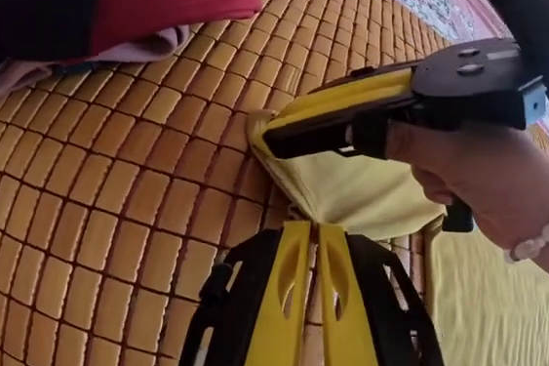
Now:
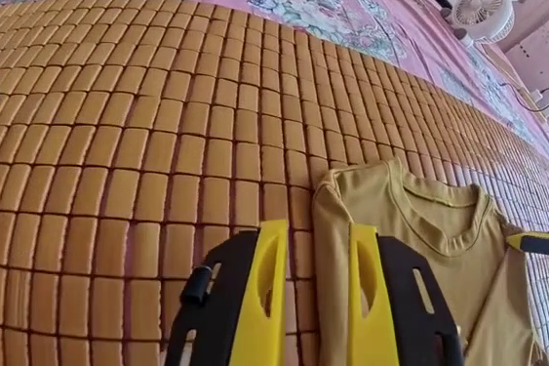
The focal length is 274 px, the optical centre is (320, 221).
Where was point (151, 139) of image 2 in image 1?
[367, 47]
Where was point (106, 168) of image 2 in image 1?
[345, 48]
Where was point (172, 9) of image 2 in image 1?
out of view
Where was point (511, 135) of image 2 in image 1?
out of view
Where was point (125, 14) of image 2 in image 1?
out of view
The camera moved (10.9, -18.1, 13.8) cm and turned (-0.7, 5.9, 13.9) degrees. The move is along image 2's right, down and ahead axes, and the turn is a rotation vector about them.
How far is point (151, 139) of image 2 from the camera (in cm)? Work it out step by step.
Match in image 1: (367, 47)
Lens distortion: too large to triangulate
Depth ≈ 19.4 cm
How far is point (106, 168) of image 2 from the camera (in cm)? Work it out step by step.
Match in image 1: (345, 48)
Lens distortion: too large to triangulate
Depth ≈ 16.9 cm
